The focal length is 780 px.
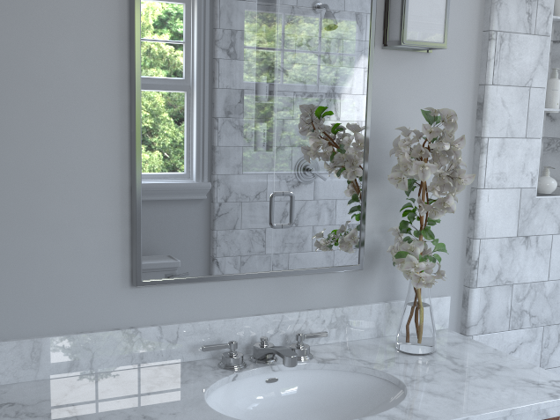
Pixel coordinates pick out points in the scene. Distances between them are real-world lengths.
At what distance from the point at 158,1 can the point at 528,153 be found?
3834mm

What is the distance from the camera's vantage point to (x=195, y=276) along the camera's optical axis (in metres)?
2.09

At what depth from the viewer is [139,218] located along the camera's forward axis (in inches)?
78.9

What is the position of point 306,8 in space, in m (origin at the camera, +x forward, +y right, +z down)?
(2.14, 0.07, -0.54)

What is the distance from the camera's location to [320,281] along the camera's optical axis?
7.54 feet

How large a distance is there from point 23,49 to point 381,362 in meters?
1.23

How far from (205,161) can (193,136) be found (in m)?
0.07

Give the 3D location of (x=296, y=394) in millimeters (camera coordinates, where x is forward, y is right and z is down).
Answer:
(2136, 45, 512)

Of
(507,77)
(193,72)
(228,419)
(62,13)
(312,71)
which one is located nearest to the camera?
(228,419)

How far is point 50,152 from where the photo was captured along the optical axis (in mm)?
1917

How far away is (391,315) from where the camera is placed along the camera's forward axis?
241cm

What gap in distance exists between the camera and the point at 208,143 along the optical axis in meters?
2.06

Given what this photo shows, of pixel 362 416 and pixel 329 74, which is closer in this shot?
pixel 362 416

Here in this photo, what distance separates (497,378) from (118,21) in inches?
52.6

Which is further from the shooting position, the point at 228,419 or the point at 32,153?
the point at 32,153

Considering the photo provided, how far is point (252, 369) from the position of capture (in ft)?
6.82

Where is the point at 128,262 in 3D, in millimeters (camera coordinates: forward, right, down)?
(2036, -394, 138)

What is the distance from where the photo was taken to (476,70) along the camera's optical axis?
2453 mm

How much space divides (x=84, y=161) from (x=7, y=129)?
0.63 ft

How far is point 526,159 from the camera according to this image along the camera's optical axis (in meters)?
5.23

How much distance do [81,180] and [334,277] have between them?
31.3 inches

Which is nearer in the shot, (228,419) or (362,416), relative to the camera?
(228,419)

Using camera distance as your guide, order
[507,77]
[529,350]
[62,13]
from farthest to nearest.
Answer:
[507,77] > [529,350] > [62,13]
